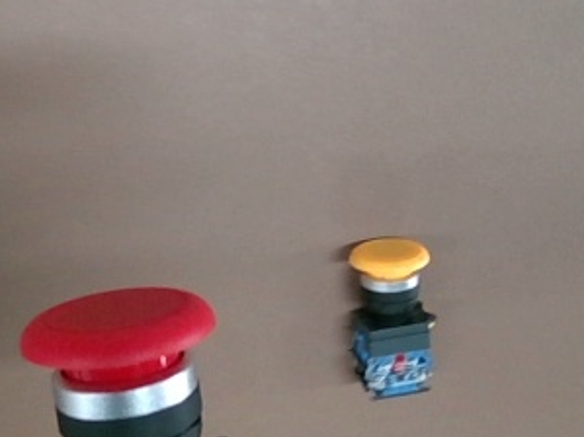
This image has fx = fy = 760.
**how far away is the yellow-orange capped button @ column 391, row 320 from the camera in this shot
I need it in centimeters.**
roughly 38.1 cm

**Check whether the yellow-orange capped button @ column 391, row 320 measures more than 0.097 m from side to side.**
no

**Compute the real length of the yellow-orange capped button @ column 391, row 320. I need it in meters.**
roughly 0.081 m

